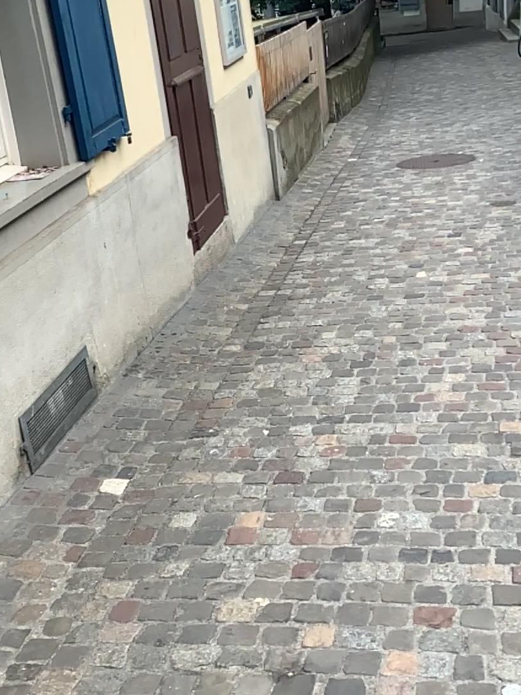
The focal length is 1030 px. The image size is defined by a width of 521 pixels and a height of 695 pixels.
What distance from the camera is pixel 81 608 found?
289 cm

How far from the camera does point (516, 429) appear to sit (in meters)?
3.65

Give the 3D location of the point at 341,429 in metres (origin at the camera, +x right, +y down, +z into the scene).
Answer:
(0.30, 0.30, 3.84)

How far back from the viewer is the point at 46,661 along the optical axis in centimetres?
268

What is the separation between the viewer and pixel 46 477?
3.70m

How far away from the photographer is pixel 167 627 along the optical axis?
276cm

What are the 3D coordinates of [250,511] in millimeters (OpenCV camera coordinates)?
(-32, 521, 3318)

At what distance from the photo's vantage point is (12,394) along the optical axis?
361 centimetres

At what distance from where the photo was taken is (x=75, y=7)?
4.38 meters

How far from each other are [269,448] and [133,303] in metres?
1.38

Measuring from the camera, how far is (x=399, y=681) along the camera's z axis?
242cm

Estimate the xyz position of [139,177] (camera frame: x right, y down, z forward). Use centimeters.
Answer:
(-59, -83, 499)

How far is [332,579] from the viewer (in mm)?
2876
